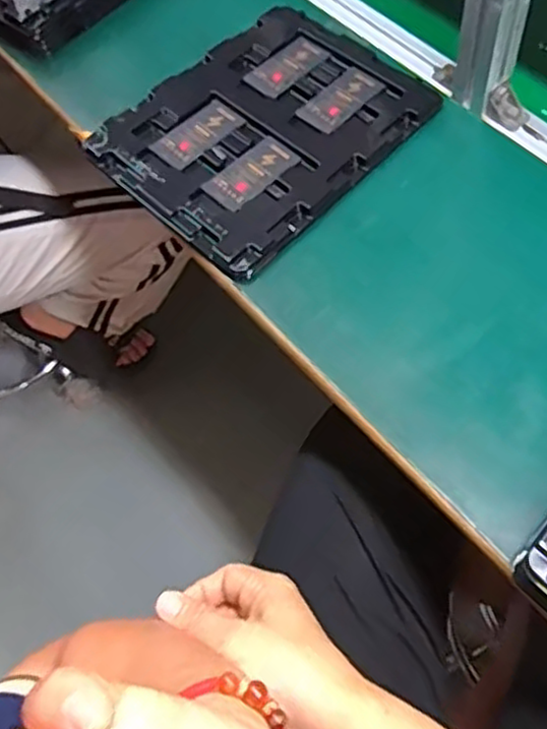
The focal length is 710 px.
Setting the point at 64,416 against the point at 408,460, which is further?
the point at 64,416

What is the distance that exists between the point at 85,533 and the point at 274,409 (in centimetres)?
44.0

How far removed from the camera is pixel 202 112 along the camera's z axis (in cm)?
66.0

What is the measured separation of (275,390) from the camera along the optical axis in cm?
129.5

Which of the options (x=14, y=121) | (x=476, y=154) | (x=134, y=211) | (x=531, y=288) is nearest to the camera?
(x=531, y=288)

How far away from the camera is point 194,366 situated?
4.208 ft

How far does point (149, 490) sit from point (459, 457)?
0.972 metres

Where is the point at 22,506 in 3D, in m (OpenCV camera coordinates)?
(-0.459, 0.253, 1.405)

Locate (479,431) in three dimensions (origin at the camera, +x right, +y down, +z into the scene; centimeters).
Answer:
(15.2, 4.8, 52.3)

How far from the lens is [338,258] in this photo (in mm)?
602

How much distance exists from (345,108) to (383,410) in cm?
29.9

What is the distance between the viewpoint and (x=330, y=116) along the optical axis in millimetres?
647

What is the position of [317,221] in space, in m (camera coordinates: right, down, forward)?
(0.039, -0.126, 0.607)

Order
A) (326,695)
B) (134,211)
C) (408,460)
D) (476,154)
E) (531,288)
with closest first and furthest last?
(326,695) → (408,460) → (531,288) → (476,154) → (134,211)

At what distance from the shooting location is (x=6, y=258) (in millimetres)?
898

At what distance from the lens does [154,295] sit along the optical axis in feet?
3.884

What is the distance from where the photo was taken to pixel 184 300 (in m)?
1.226

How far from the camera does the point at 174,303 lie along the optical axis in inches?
48.38

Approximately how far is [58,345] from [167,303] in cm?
19.6

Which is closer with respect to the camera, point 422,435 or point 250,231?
point 422,435

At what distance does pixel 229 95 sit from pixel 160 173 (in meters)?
0.115

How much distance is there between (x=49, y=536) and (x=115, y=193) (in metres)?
0.773
